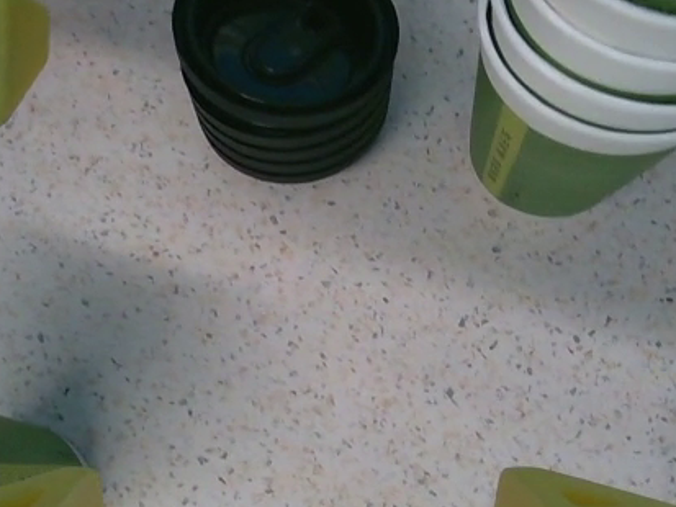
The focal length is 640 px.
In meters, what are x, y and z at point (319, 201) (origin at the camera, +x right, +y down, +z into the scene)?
(-0.009, -0.024, 0.305)

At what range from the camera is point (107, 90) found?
0.329m

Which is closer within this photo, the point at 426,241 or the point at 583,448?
the point at 583,448

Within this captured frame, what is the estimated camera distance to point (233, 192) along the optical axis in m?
0.309

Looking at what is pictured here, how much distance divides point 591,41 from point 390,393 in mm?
168

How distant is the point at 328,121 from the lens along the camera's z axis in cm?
24.7

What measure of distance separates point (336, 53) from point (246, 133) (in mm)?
54

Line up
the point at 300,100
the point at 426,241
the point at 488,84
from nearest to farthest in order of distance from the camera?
the point at 488,84 → the point at 300,100 → the point at 426,241

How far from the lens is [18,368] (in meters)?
0.289

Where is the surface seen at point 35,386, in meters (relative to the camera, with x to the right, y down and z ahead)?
(-0.141, 0.062, 0.286)

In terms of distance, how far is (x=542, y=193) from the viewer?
0.255 m

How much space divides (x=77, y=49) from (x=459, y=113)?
205 millimetres

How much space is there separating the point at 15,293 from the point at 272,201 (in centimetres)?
13.3

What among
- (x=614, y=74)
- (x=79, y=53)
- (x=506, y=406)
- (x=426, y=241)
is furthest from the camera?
(x=79, y=53)

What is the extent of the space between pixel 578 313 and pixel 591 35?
0.155 m

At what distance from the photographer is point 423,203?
0.992 ft

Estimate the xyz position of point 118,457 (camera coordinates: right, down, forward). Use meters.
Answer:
(-0.097, 0.090, 0.275)

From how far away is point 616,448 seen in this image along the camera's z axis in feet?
0.878

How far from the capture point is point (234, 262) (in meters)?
0.299

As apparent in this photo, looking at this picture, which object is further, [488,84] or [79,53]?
[79,53]

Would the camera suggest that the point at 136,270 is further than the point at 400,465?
Yes

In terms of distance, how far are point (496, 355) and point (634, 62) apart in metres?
0.153

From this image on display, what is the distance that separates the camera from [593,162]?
0.214 metres
